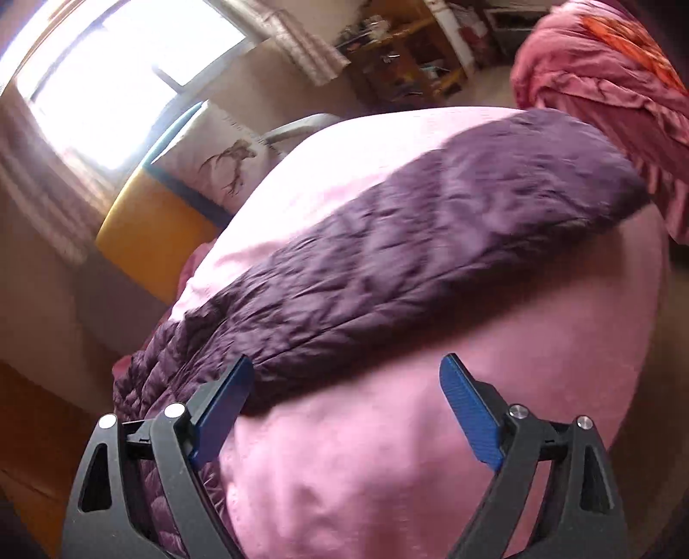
Calculate the distance from the surface at x=211, y=92 to the surface at x=437, y=351. (in millimetres) Answer in JSON.

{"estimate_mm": 1617}

Calculate the distance from the surface at x=498, y=293 to the surface at x=449, y=381. (in millimetres) Answer in JSON.

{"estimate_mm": 61}

Calculate the distance from the surface at x=410, y=495 to the surface at x=356, y=402. (in millimetres) Answer in JSON.

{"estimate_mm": 68}

distance camera the surface at x=449, y=381
(in millimetres) Answer in JSON.

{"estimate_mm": 103}

Range to the surface at x=211, y=92, in millimetres? Answer in JSON.

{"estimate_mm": 1019}

Give me the depth of the surface at x=410, y=495. (in millimetres) Answer in JSON.

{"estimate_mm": 107}

Check which of the surface at x=498, y=293 and the surface at x=356, y=402 is farther from the camera. Answer in JSON.

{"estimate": "surface at x=356, y=402"}

Need depth of the surface at x=544, y=299 from the camera. (in millimetres) Answer in JSON.

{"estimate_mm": 111}

